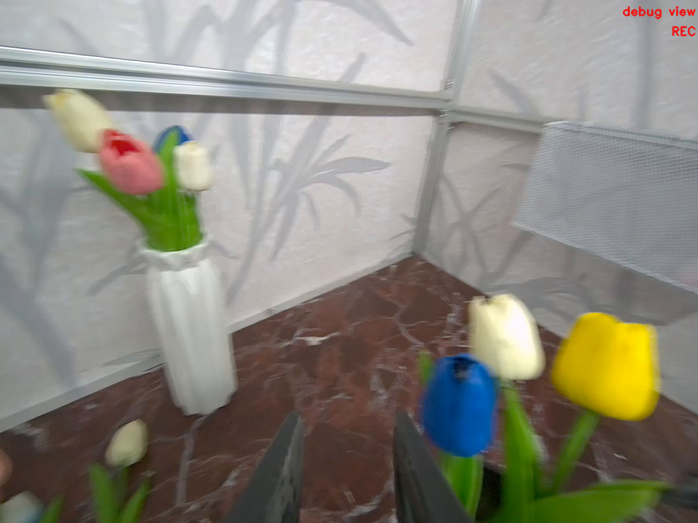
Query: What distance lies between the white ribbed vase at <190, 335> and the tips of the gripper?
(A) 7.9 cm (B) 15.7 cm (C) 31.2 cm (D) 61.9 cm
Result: C
